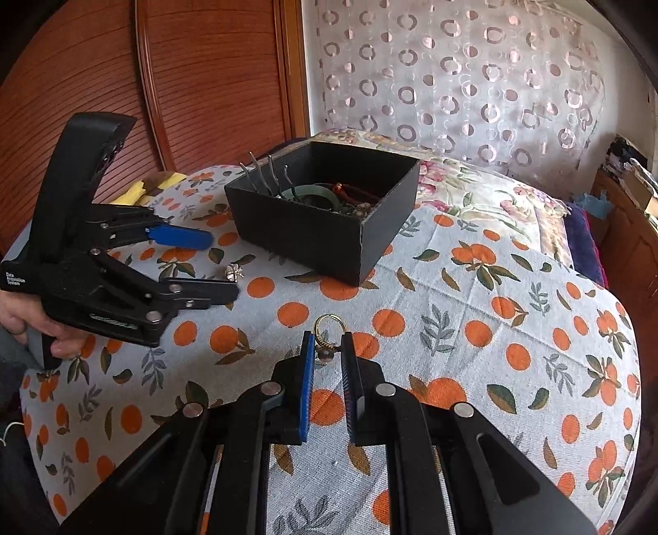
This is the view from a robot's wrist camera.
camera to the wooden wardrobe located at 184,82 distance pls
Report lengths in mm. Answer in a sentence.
The depth is 600 mm.
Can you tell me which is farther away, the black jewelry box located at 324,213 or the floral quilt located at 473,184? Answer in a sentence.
The floral quilt is further away.
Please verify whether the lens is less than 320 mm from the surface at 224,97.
no
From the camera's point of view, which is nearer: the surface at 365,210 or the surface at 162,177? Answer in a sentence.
That would be the surface at 365,210.
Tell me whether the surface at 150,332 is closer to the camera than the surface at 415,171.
yes
